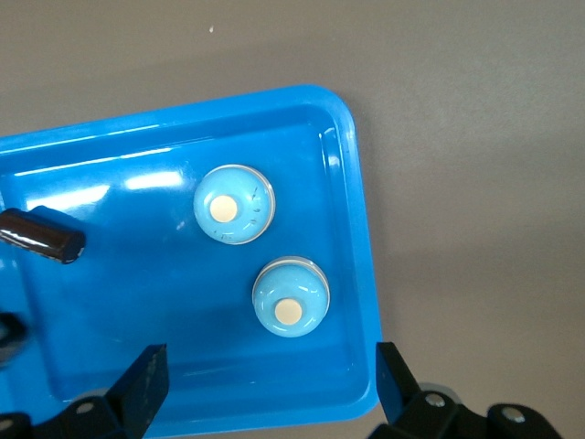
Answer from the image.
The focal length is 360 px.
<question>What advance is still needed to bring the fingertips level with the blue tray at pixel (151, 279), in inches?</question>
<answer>5.8 inches</answer>
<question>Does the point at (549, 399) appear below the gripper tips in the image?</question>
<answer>Yes</answer>
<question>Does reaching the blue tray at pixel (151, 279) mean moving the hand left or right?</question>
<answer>Left</answer>
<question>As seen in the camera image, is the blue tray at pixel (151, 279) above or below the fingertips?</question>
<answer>Above</answer>
